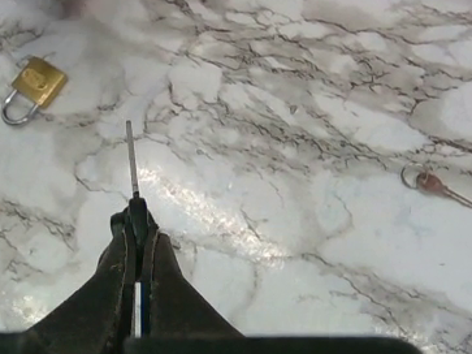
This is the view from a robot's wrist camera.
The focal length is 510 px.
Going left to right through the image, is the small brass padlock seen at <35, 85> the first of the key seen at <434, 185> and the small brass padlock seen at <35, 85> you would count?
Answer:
yes
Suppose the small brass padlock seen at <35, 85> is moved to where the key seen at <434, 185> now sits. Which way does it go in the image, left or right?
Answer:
right
